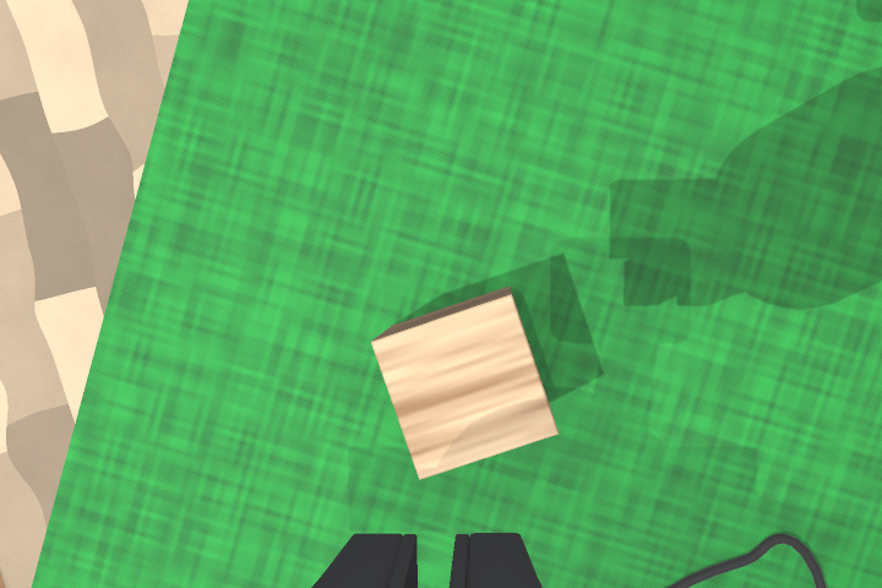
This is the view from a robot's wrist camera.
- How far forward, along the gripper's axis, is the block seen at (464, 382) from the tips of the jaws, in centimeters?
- 11.5 cm
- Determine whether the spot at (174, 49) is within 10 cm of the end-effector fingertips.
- no
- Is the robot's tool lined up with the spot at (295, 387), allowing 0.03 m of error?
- no
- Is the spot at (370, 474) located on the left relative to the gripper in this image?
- yes
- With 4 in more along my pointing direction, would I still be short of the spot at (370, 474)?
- yes
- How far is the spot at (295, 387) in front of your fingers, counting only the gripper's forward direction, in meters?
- 0.164 m
